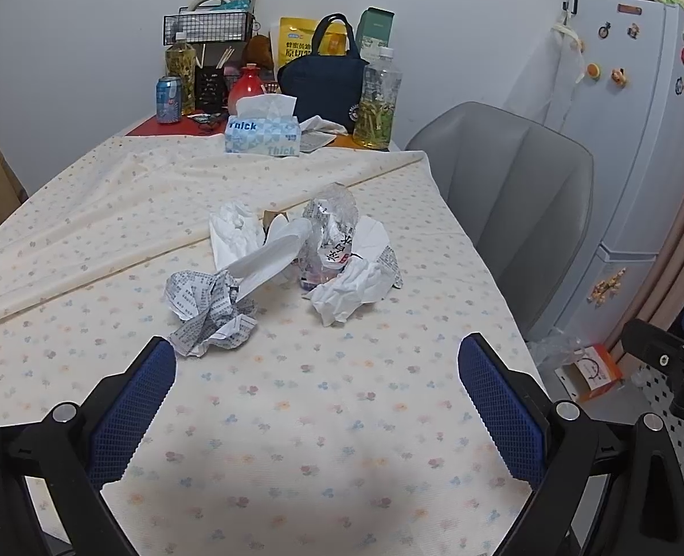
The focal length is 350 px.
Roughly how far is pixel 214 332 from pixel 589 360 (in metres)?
1.512

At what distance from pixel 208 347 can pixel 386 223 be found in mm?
303

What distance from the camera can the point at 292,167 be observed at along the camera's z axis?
55.5 centimetres

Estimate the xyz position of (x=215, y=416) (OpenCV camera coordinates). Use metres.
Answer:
(-0.087, 0.100, 0.226)

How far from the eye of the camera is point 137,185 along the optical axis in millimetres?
419

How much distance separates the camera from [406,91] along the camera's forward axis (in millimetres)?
1080

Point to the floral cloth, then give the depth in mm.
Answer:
[257,416], 234 mm

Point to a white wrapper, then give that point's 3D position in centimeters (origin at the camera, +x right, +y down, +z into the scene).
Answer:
(267, 259), at (-5.4, -1.3, 25.3)

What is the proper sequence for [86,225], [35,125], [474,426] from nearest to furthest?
1. [474,426]
2. [86,225]
3. [35,125]

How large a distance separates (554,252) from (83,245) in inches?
31.09

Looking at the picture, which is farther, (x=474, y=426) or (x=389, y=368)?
(x=389, y=368)

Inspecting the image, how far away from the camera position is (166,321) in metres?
0.284

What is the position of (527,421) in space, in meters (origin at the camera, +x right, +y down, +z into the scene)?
(0.043, 0.034, 0.069)

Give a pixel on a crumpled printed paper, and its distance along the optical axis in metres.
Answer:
(212, 311), 0.245 metres

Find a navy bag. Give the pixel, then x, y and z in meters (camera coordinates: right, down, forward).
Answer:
(324,81), at (-0.034, -0.454, 0.728)

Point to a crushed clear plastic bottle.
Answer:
(329,236)

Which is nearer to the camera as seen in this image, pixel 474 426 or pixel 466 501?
pixel 466 501

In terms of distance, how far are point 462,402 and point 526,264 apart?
532mm

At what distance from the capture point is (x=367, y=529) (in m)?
0.181

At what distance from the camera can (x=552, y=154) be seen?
648 millimetres

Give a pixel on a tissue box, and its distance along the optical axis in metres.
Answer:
(262,136), 0.575 metres

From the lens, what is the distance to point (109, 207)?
0.380m

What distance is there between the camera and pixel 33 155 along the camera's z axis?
0.991 meters
